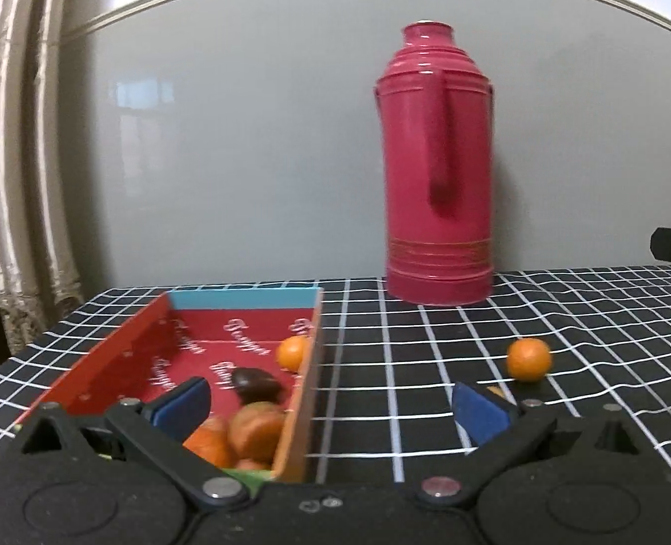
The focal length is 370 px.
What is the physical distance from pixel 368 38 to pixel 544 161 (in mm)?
347

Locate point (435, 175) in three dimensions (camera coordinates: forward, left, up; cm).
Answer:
(37.5, -10.6, 10.4)

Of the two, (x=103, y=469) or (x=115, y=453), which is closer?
(x=103, y=469)

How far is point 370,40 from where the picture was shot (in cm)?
50.4

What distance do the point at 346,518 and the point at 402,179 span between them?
1.360ft

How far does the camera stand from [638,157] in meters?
0.502

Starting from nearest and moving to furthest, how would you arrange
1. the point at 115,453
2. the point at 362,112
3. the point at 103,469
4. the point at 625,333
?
the point at 103,469, the point at 115,453, the point at 625,333, the point at 362,112

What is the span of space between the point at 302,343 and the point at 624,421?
259mm

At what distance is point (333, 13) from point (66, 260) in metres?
0.632

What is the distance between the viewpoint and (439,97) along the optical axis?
345 mm

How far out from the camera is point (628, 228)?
53.7 centimetres

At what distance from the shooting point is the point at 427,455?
0.689 ft

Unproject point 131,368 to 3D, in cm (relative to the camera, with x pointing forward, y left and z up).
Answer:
(28.2, 17.9, -8.2)

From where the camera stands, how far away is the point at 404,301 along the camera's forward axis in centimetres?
46.8

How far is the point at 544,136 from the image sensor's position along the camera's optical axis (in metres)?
0.518

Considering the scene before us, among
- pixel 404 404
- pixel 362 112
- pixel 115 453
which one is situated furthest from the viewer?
pixel 362 112

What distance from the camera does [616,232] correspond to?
1.779 feet

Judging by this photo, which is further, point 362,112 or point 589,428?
point 362,112

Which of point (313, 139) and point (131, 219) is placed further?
point (131, 219)

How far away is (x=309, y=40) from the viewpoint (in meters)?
0.510

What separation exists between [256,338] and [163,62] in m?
0.518

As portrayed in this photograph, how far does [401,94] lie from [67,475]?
443 mm

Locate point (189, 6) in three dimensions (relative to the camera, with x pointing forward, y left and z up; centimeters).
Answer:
(49.8, 25.8, 48.1)
